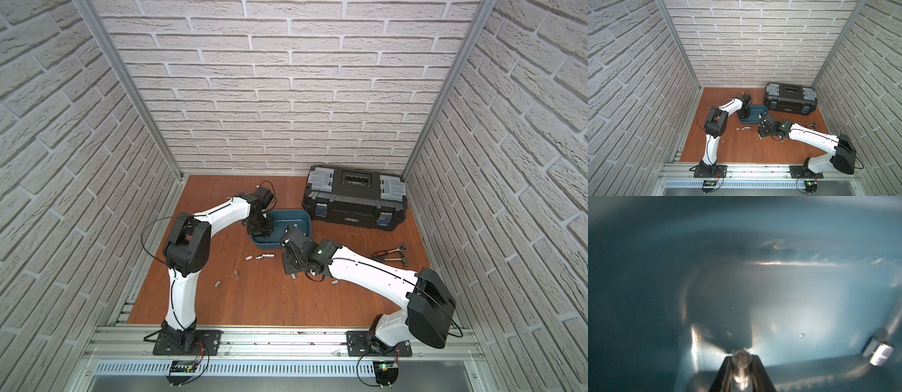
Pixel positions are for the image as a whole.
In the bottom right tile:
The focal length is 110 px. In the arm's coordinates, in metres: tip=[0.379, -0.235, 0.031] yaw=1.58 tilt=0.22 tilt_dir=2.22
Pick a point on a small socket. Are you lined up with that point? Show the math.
Small socket: pixel (741, 365)
Going straight down, the gripper lands at: (743, 357)
Offset right in the image ≈ -0.004 m
Offset up in the image ≈ 0.005 m, after correcting for the viewing angle (in raw pixels, the point is below the landing spot)
Image right, in the arm's axes = (cos(yaw), sin(yaw)) = (cos(1.58), sin(1.58)) = (-0.009, 1.000)
Image up, in the arm's axes = (-sin(yaw), cos(yaw)) = (-1.000, -0.009)
Move = offset right × image right + offset up × image up = -0.004 × (-0.009, 1.000) + 0.005 × (-1.000, -0.009) = (-0.005, -0.004) m
Goal = tip + move = (0.379, -0.235) + (-0.005, -0.004) = (0.374, -0.239) m
Length of the move = √((-0.005)² + (-0.004)²) = 0.006 m
Lined up (within 0.02 m)? 0.006 < 0.02, so yes
